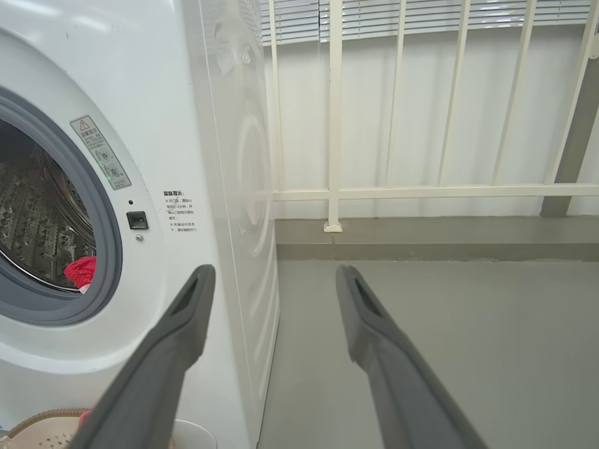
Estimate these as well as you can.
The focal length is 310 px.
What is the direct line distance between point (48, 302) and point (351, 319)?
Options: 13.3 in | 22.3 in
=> 22.3 in
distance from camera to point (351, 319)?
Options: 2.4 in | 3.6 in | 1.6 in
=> 3.6 in
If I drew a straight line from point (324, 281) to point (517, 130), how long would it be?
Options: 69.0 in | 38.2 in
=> 38.2 in
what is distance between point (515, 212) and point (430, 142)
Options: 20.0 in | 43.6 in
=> 20.0 in
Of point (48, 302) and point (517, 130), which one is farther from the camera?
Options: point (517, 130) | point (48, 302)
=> point (517, 130)
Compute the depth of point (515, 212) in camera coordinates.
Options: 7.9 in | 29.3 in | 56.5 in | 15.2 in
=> 56.5 in
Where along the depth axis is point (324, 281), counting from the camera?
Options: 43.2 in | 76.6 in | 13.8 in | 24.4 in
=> 43.2 in
